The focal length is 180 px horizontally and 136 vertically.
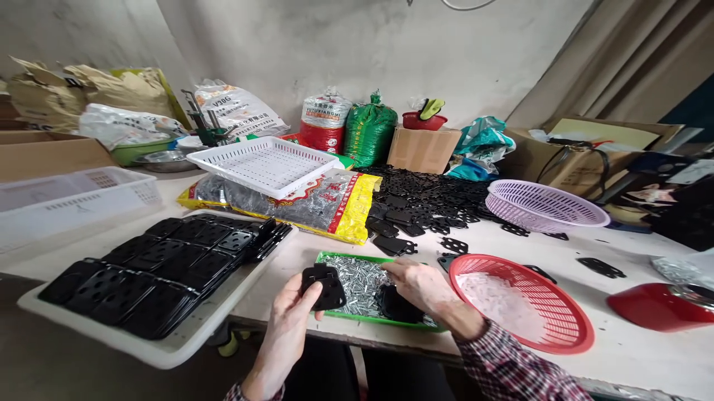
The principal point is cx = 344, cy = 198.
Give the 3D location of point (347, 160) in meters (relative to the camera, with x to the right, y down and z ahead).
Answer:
(0.021, -0.313, 1.079)

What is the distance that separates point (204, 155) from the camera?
21.55 inches

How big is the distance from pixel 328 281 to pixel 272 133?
1323 millimetres

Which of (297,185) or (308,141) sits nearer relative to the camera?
(297,185)

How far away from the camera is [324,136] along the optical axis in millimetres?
1097

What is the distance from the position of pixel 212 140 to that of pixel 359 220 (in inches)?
38.32

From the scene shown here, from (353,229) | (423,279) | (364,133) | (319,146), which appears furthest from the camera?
(319,146)

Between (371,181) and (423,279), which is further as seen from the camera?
(371,181)

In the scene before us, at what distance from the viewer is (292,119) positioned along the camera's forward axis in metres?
1.29

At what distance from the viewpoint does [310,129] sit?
43.60 inches

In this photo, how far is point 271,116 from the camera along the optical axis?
3.846 feet

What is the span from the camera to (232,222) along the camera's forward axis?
489mm

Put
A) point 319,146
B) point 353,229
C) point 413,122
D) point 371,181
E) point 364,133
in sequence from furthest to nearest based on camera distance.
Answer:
point 319,146
point 364,133
point 413,122
point 371,181
point 353,229

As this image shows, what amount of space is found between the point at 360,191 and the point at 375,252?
237 millimetres

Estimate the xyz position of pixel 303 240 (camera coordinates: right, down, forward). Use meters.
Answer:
(-0.108, 0.145, 0.470)

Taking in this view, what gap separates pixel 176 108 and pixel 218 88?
582 mm

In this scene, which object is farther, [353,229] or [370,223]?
[370,223]

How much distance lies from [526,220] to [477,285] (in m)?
0.39

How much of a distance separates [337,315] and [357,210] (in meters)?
0.30

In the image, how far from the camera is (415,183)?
0.82m

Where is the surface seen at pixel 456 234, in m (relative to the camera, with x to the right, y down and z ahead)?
(0.352, 0.146, 0.547)

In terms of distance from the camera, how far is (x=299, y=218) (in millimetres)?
484

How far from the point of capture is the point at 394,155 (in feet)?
3.17
